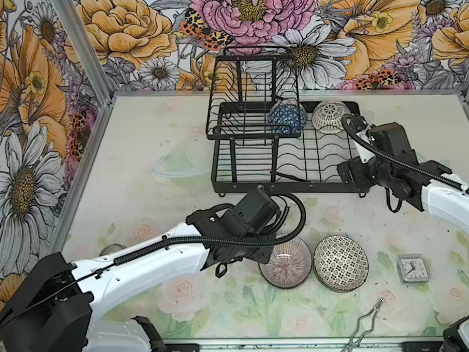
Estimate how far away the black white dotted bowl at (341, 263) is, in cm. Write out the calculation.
Opposite edges: (341, 234), (341, 292)
Real size ≈ 12.0 cm
Apparent size = 292 - 234 = 58 px
Focal length ≈ 380 px
Distance from the camera = focal length * real size / apparent size = 380 * 12.0 / 58 = 78.6 cm
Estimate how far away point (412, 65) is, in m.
1.21
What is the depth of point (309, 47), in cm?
115.4
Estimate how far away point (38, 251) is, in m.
0.93
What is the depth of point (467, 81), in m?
1.26
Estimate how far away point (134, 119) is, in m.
1.18
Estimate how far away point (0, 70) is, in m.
0.80
